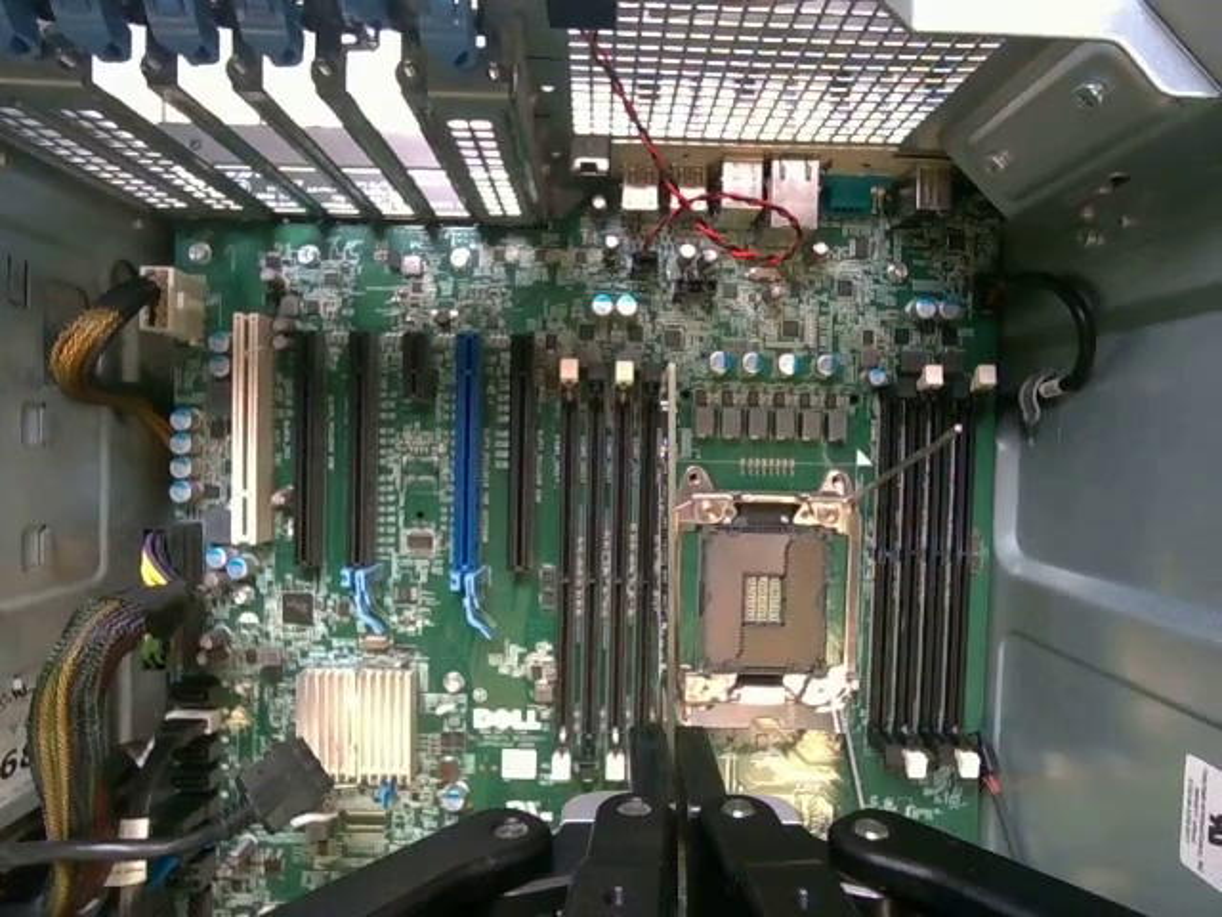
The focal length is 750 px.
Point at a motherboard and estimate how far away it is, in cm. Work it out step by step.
Position in the image: (531, 495)
Opposite edges: (207, 570), (989, 509)
Apparent size = √((989 - 207)² + (570 - 509)²) = 784 px
True size ≈ 30.7 cm
Depth = focal length × true size / apparent size = 750 × 30.7 / 784 = 29.4 cm
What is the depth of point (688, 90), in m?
0.218
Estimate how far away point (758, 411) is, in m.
0.290
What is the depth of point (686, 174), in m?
0.276
